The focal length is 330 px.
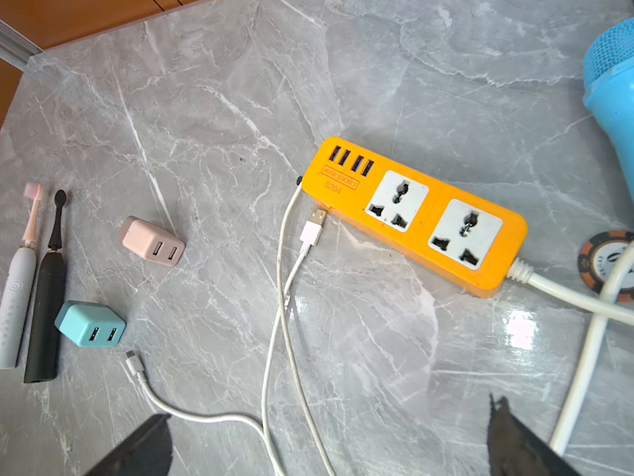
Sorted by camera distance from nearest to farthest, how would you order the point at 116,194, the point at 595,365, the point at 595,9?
the point at 595,365, the point at 595,9, the point at 116,194

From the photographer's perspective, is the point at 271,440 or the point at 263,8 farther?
the point at 263,8

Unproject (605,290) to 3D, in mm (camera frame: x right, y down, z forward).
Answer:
(163, 28, 180)

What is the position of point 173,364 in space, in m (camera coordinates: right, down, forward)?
(-0.131, 0.109, 0.311)

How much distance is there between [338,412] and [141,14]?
604 millimetres

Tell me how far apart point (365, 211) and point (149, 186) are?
278mm

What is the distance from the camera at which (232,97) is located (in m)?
0.375

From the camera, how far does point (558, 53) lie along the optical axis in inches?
9.48

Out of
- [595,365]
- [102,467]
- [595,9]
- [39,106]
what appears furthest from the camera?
[39,106]

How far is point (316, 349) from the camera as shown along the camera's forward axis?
0.258m

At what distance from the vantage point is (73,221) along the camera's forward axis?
1.432 feet

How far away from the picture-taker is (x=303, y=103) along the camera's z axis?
330 millimetres

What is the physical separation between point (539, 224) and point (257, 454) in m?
0.257

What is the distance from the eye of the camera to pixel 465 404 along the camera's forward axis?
207 mm

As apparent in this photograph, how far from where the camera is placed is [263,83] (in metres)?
0.360

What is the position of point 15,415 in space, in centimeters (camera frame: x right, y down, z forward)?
(-33.6, 18.5, 38.3)

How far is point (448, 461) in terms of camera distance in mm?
203

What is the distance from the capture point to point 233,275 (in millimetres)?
309

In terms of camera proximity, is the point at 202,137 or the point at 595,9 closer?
the point at 595,9

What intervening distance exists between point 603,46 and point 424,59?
127mm

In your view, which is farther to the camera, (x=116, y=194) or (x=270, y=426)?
(x=116, y=194)

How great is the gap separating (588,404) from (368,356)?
0.132 metres

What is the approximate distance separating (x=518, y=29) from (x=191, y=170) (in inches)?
12.96
